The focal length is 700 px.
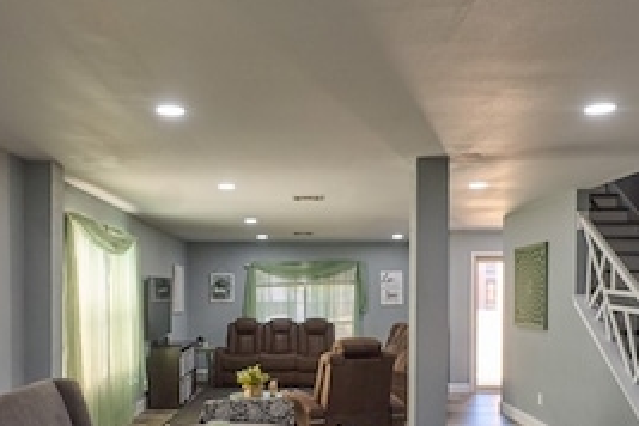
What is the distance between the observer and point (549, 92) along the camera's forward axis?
10.5 ft

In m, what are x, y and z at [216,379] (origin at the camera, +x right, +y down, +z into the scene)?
(-1.51, 2.46, 9.94)

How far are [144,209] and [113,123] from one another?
12.4 feet

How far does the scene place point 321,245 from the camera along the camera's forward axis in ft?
37.1

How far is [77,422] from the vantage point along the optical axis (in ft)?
10.3

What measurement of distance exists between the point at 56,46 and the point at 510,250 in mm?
6140

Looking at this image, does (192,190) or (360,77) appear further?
(192,190)

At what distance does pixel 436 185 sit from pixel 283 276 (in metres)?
6.84

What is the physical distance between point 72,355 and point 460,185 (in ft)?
11.2

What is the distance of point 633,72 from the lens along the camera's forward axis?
2.95 metres

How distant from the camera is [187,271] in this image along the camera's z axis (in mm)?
11170

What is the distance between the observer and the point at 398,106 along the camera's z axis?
3404 mm

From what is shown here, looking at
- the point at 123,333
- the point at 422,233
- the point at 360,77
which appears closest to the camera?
the point at 360,77

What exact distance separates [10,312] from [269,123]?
2.19 meters

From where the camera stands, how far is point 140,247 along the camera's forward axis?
26.8 ft

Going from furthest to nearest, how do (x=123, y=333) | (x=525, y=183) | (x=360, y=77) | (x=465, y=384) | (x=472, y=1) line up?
(x=465, y=384), (x=123, y=333), (x=525, y=183), (x=360, y=77), (x=472, y=1)

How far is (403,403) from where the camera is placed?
19.6ft

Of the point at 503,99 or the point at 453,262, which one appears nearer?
the point at 503,99

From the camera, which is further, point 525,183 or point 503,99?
point 525,183

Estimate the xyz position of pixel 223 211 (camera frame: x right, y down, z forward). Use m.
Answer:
(-1.02, 0.02, 7.43)

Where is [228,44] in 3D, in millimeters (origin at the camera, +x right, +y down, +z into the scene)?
(-330, -589, 2586)

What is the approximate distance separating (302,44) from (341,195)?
374 centimetres

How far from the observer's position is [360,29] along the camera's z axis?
8.09 ft
